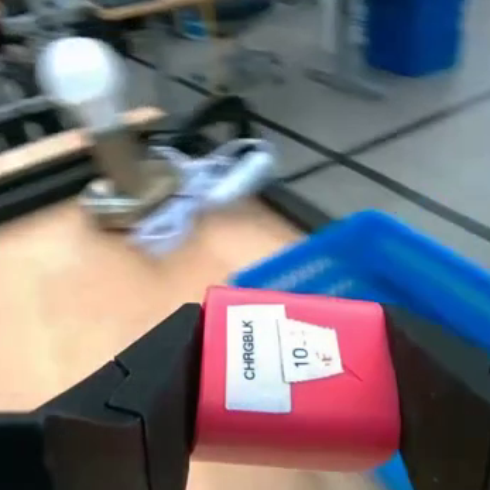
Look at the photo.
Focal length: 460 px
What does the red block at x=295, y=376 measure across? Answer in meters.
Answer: ~0.037 meters
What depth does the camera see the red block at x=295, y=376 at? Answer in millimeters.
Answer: ~84 millimeters
